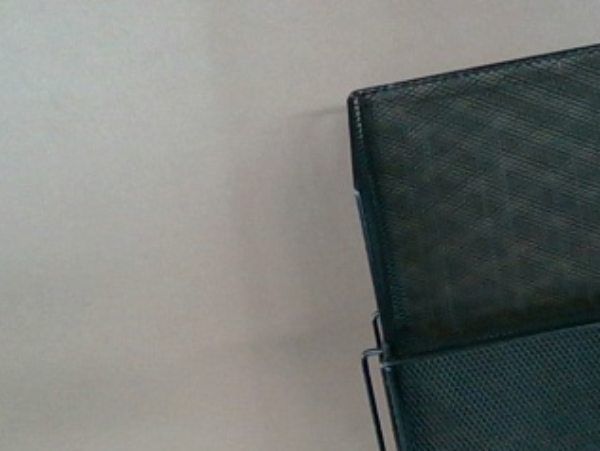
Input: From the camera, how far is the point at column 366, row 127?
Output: Around 50 centimeters.
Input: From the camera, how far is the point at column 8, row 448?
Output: Around 58 centimeters.
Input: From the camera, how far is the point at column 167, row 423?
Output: Around 56 centimeters.
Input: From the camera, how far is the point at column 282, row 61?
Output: Around 50 centimeters.
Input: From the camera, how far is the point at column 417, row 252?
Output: Around 51 centimeters.
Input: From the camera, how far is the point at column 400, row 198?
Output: Around 50 centimeters.
